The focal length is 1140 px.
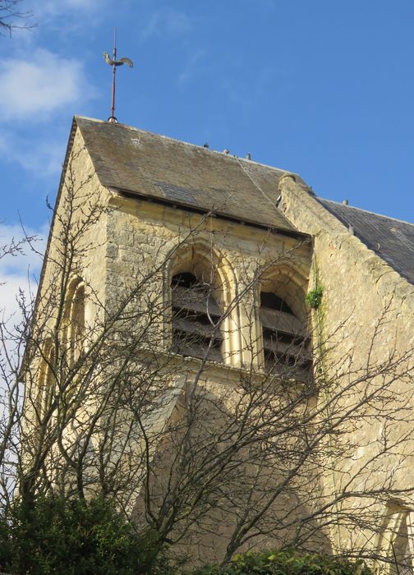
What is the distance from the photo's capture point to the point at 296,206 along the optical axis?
15609 millimetres

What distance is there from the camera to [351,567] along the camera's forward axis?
812 cm

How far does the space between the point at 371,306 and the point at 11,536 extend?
6759 mm

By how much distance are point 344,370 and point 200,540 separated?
11.1ft

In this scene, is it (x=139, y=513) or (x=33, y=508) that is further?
(x=139, y=513)

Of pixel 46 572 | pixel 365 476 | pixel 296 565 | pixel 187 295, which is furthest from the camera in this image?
pixel 365 476

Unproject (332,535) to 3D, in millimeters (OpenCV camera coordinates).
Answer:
(1294, 2567, 11805)

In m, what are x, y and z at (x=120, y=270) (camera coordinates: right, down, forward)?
(-0.99, -0.19, 13.02)

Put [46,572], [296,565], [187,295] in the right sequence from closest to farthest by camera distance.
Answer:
[46,572], [296,565], [187,295]

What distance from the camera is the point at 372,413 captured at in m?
11.5

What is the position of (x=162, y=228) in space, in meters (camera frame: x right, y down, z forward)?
(-0.54, -0.71, 13.83)

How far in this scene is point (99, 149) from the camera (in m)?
15.5

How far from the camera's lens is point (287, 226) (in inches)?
599

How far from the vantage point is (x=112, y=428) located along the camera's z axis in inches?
295

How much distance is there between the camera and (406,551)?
405 inches

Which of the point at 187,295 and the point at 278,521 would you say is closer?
the point at 278,521

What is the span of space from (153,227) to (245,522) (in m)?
6.72

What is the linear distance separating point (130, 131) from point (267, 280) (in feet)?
12.6

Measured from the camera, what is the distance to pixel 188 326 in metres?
13.2

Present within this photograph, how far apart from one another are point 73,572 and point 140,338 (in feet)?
6.49

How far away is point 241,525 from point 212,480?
352 mm

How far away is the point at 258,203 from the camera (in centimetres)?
1598

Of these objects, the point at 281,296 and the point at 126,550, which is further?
the point at 281,296
